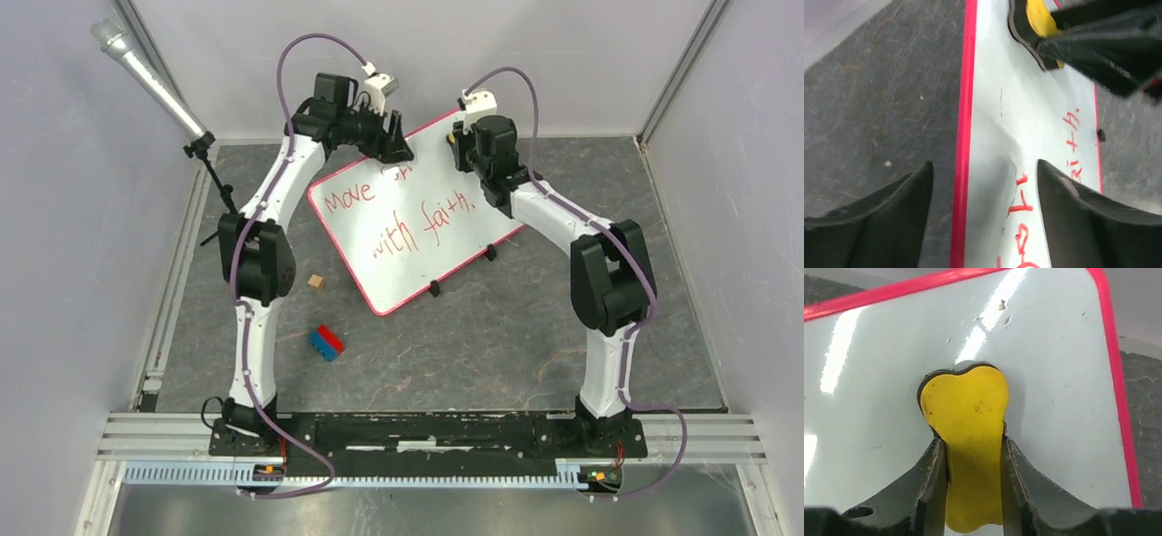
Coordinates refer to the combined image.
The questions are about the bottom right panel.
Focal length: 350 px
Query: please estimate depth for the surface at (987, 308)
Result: 14cm.
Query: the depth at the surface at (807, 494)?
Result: 15cm.
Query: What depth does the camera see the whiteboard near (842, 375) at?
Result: 14cm.
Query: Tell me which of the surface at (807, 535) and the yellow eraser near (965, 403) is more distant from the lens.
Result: The yellow eraser near (965, 403).
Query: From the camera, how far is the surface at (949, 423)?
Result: 14cm.
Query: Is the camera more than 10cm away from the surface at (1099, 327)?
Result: Yes.
